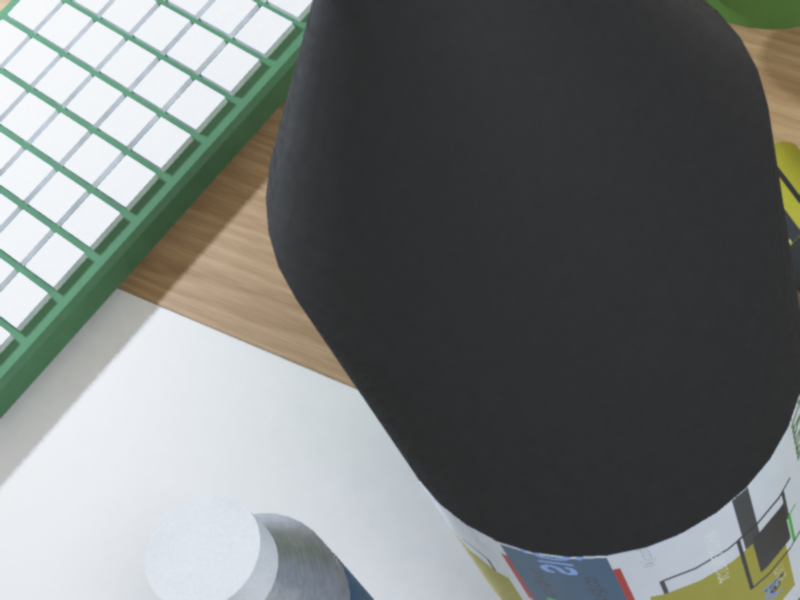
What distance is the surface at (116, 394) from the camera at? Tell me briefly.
Approximately 569 mm.
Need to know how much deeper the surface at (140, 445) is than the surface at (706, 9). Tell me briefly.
That's about 278 mm.
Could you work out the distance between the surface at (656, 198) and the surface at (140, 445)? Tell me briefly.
Somewhere around 336 mm.
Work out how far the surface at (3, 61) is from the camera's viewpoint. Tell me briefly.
It's 638 mm away.
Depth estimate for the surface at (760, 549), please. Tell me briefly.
I'd say 351 mm.
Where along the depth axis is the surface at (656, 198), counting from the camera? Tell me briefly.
About 251 mm.
